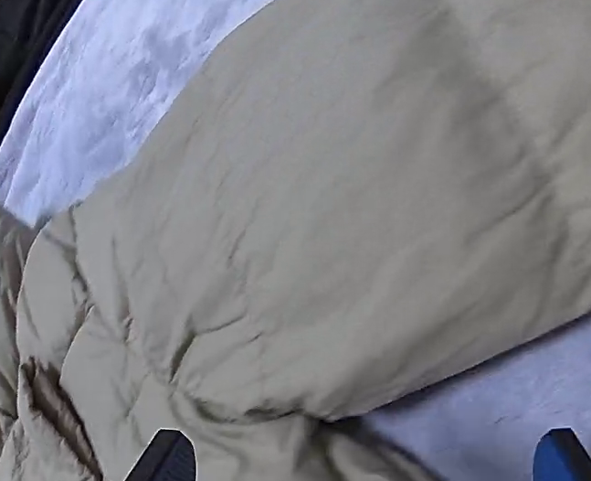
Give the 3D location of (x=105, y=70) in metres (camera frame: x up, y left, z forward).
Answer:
(0.130, 0.146, 0.403)

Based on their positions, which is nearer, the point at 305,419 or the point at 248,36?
the point at 305,419

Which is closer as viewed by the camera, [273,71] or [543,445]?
[543,445]

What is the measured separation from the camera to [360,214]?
15.9cm

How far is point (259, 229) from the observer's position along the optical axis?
0.186 m

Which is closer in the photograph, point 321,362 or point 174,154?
point 321,362

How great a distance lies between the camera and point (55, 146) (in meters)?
0.443

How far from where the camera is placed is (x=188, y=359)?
0.672ft

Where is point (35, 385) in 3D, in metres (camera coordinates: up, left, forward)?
(-0.087, 0.167, 0.325)

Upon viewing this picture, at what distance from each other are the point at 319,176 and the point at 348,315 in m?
0.044

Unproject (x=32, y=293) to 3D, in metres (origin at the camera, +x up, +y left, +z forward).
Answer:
(-0.030, 0.167, 0.330)

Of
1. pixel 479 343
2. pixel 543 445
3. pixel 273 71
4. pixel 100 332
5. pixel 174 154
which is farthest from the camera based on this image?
pixel 100 332

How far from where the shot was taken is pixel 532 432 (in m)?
0.134

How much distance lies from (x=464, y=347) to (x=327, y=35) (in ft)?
0.384

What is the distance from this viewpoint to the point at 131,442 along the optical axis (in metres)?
0.237

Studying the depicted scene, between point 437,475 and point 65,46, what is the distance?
0.520m

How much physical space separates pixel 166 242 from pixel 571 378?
0.159 m

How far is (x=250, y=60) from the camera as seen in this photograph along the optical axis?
0.218 meters

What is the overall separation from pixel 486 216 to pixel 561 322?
33mm

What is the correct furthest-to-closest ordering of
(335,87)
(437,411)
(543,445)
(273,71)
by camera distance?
(273,71), (335,87), (437,411), (543,445)

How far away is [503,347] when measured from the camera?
5.36 inches

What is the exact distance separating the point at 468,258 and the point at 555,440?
5.3cm

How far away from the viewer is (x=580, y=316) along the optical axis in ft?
0.427
